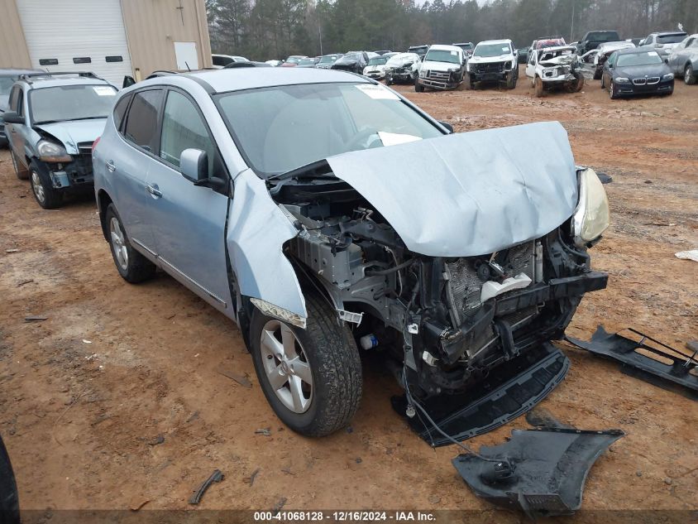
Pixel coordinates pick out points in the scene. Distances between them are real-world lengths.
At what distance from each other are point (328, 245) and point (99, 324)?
2863mm

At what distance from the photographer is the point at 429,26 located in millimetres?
72637

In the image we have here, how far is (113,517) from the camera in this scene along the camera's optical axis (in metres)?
2.51

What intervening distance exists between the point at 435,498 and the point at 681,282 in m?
3.42

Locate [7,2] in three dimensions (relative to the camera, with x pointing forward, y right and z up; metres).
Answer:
(16.68, -10.98, 8.36)

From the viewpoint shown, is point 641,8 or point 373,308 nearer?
point 373,308

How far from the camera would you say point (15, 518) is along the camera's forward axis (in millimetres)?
2245

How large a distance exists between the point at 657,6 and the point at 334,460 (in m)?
79.9

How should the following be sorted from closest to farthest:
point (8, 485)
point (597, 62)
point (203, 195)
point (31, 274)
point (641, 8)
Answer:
1. point (8, 485)
2. point (203, 195)
3. point (31, 274)
4. point (597, 62)
5. point (641, 8)

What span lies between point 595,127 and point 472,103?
5.65 m

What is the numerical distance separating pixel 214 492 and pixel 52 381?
68.5 inches

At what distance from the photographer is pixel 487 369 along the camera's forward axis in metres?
2.77

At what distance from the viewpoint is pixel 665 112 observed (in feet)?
48.3

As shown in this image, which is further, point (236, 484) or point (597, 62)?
point (597, 62)

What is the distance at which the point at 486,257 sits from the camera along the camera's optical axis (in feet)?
8.70

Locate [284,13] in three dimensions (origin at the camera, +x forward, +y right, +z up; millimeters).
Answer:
(63497, -7953, 30386)

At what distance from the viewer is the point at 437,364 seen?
2.50 m

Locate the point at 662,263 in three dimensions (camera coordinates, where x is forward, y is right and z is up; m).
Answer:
(5.03, 3.04, -0.02)

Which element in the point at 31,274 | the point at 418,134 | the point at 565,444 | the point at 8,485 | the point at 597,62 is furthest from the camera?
the point at 597,62

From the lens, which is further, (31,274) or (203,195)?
(31,274)

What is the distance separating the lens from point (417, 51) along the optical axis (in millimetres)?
41100

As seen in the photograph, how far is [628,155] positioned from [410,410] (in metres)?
9.56

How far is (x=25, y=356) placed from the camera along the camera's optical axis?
13.0 feet
